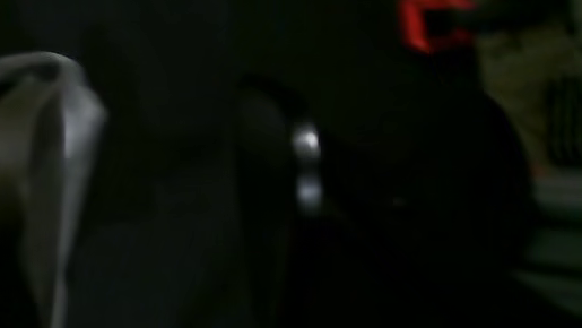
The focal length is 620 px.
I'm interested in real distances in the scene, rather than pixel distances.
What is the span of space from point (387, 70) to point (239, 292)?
0.165m

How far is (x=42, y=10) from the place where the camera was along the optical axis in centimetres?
24.8

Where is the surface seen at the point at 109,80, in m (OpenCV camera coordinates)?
(-0.082, -0.037, 0.269)

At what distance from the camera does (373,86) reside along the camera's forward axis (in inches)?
15.17

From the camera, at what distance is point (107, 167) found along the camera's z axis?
0.269m

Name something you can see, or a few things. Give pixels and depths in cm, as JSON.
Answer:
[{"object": "red clamp", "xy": [431, 19], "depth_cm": 41.6}]

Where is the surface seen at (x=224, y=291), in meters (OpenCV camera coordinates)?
(-0.034, 0.063, 0.312)

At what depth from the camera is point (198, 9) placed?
30.2cm

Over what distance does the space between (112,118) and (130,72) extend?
2.3 centimetres

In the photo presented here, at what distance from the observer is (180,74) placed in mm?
295

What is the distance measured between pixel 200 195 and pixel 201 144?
25mm

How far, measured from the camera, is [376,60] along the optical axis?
388 millimetres

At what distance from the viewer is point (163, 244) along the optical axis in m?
0.289

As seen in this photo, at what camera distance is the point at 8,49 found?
23.8 centimetres
